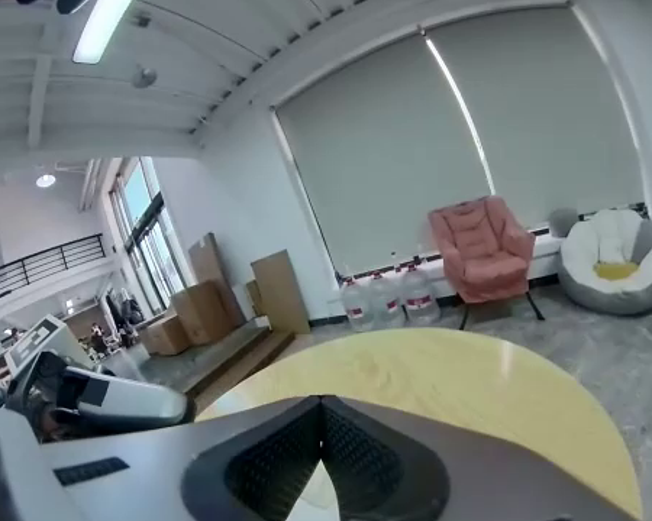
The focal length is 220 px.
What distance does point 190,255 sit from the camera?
274.4 cm

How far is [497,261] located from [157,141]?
11.331ft

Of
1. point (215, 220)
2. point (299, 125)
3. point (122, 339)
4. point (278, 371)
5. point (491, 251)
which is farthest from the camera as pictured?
point (122, 339)

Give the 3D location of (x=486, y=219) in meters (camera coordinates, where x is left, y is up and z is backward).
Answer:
(-1.249, 0.355, -1.513)

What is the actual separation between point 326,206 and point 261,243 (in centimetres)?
87.3

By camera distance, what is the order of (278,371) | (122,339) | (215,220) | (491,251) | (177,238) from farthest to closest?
(122,339) > (177,238) > (215,220) > (491,251) > (278,371)

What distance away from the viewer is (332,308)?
231.3cm

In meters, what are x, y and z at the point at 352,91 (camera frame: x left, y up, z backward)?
(-0.256, 1.624, -1.869)

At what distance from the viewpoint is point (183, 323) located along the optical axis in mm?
2277

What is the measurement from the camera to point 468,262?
1.356m

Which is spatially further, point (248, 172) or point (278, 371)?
point (248, 172)

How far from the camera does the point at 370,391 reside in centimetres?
27.4

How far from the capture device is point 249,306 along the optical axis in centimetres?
275.5

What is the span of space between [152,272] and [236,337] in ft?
13.042

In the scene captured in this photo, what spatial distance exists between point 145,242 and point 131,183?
1.502 metres

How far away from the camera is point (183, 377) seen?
164.9 centimetres

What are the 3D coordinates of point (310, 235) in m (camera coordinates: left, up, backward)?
(0.154, 0.261, -2.236)

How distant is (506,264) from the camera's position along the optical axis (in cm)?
114.5

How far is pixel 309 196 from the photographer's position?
7.600ft

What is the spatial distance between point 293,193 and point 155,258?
4167mm

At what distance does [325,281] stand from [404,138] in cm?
156.3

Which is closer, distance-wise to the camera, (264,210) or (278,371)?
(278,371)
